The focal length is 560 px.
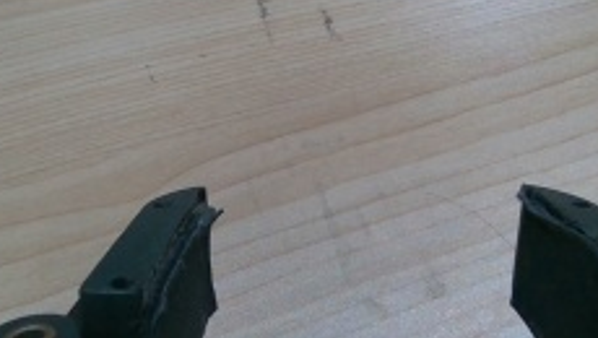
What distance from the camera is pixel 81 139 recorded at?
0.179m

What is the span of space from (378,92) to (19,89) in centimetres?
12.1

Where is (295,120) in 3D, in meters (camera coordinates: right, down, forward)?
(-0.001, -0.015, 0.177)

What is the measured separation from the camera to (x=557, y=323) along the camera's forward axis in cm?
8.7

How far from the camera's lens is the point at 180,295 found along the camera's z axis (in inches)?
3.23

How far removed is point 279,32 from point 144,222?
4.92 inches

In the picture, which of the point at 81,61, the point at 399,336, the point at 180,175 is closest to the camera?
the point at 399,336

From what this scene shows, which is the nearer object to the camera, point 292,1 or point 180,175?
point 180,175

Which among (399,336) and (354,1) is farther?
(354,1)

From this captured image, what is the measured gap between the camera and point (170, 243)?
0.081 m

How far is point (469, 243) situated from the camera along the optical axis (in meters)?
0.152

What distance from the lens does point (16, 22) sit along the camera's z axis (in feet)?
0.688

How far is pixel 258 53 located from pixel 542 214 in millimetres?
125

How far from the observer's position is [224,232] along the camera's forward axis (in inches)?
6.23

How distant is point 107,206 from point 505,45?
13.7 centimetres

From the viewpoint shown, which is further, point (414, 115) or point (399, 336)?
point (414, 115)

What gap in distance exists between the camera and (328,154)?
17.0 centimetres

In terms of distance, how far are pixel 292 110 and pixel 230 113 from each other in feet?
0.065

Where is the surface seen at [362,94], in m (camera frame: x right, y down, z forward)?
(0.020, -0.023, 0.181)

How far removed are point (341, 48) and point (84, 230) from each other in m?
0.101

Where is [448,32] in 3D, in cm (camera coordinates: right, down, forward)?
(5.1, -4.6, 19.2)

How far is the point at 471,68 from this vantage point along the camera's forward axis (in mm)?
183

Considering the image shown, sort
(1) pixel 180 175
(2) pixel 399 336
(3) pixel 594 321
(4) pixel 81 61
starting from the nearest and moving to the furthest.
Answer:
(3) pixel 594 321, (2) pixel 399 336, (1) pixel 180 175, (4) pixel 81 61
